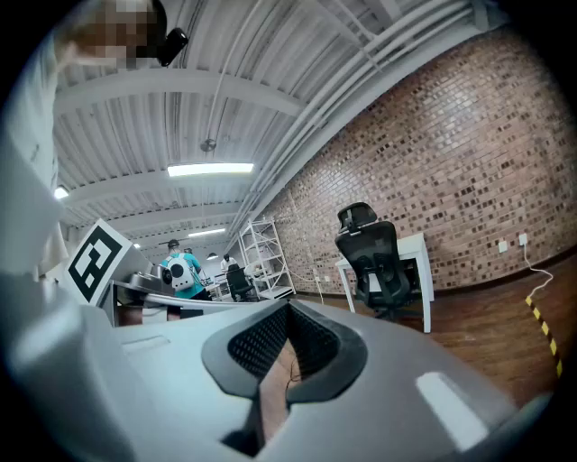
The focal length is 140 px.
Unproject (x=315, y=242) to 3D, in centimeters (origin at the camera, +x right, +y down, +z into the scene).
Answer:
(42.9, 17.9, 233.4)

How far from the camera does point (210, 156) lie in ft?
6.48

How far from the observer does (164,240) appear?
3974 mm

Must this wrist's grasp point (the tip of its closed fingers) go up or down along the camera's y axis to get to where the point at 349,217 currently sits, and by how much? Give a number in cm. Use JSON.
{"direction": "up", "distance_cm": 15.8}

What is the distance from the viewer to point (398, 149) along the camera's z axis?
109.2cm

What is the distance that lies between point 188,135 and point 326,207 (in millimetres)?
2307

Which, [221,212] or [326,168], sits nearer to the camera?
[326,168]

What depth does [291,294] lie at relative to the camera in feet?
10.01

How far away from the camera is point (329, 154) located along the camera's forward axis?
1.79 metres

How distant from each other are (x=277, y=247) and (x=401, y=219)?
8.749ft

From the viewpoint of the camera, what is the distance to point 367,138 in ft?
4.33

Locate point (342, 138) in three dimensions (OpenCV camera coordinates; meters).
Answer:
(0.704, -1.277, 1.573)

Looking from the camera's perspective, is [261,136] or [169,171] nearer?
[169,171]

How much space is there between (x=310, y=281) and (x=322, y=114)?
2.77m

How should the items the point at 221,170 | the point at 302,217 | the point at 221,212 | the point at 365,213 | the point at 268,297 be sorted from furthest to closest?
the point at 221,212
the point at 268,297
the point at 302,217
the point at 221,170
the point at 365,213

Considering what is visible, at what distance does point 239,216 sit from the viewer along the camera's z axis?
4.05 m

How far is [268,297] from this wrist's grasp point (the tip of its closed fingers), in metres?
3.25

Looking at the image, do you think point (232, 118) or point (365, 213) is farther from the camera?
point (232, 118)

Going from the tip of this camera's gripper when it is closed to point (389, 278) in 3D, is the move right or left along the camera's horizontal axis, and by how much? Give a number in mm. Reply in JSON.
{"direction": "right", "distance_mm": 780}

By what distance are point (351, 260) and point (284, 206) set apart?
2024 mm

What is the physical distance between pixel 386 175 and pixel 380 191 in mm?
198

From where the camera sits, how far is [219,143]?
178.2 cm

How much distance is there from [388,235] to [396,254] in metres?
0.16

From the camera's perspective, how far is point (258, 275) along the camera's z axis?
3.63m

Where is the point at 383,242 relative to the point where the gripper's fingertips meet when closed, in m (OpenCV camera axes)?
(0.669, 0.020, 0.748)

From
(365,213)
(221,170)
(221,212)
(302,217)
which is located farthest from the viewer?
(221,212)

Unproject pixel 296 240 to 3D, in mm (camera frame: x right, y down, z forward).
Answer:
(116, 172, 2753)
